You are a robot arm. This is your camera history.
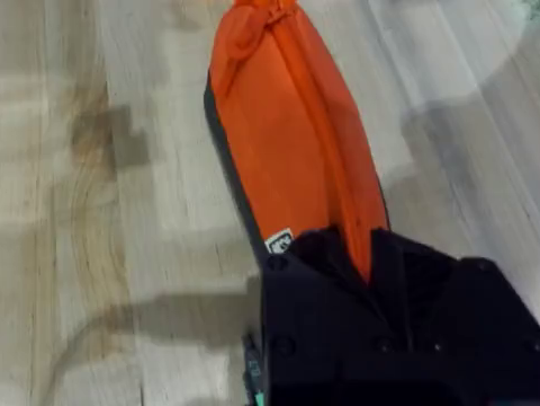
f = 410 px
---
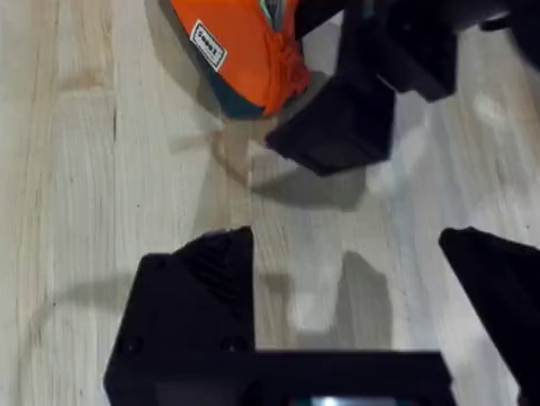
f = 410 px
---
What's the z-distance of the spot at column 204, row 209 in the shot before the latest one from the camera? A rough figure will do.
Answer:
28 cm
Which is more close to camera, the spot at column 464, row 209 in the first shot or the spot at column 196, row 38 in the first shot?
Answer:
The spot at column 464, row 209 in the first shot
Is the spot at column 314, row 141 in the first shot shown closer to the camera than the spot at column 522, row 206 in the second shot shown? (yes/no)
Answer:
Yes
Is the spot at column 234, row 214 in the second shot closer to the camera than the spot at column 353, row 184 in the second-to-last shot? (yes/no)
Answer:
No
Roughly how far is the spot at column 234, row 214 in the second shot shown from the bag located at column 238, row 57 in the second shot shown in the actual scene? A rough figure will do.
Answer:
12 cm
